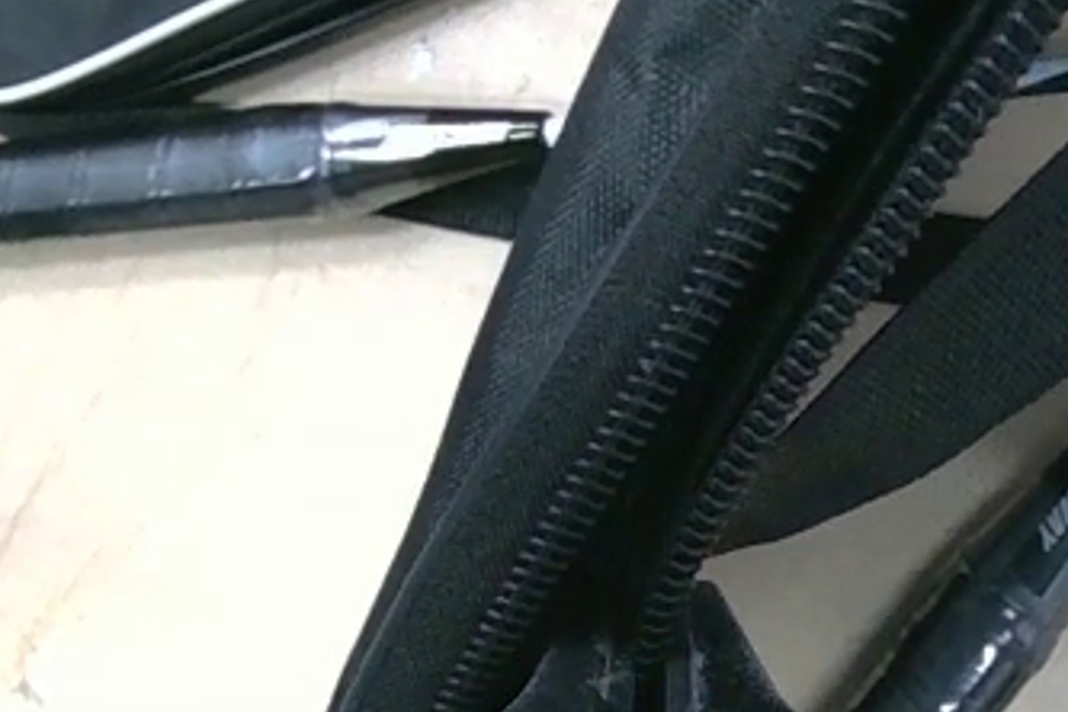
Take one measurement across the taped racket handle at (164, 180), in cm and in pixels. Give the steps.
Actual size ≈ 2.3 cm
Edge pixels: (158, 125), (169, 227)
Size in pixels = √((169 - 158)² + (227 - 125)²) = 103 px
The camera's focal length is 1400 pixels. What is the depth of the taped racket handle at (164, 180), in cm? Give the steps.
Distance from the camera = focal length · actual size / size in pixels = 1400 · 2.3 / 103 = 31.3 cm
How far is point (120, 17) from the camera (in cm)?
31.1
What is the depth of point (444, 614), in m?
0.12
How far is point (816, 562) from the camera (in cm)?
28.3
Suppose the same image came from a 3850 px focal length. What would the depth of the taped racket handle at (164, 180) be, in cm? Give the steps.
Distance from the camera = focal length · actual size / size in pixels = 3850 · 2.3 / 103 = 86.0 cm
